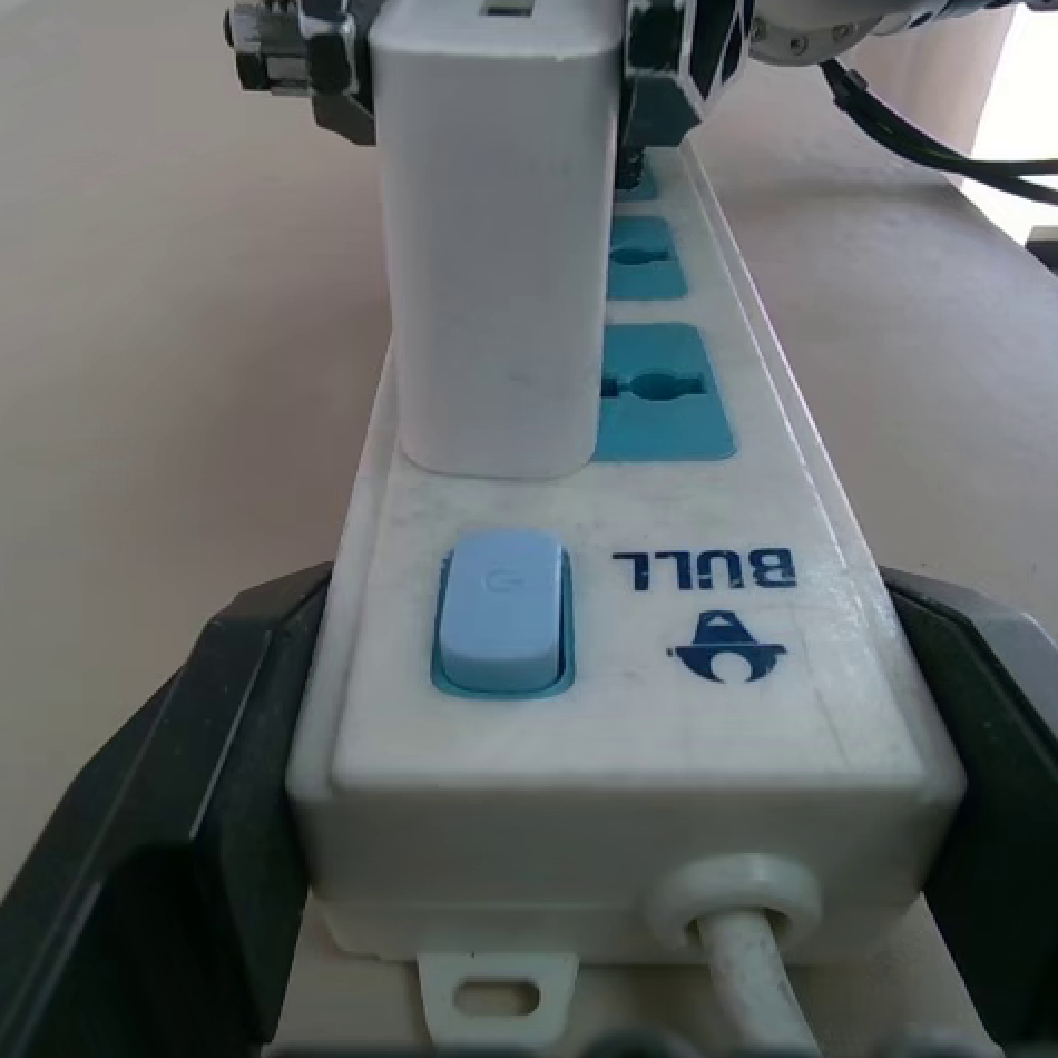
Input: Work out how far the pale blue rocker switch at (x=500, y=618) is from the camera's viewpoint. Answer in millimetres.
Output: Depth: 82 millimetres.
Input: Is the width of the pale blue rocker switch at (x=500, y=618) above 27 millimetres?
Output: no
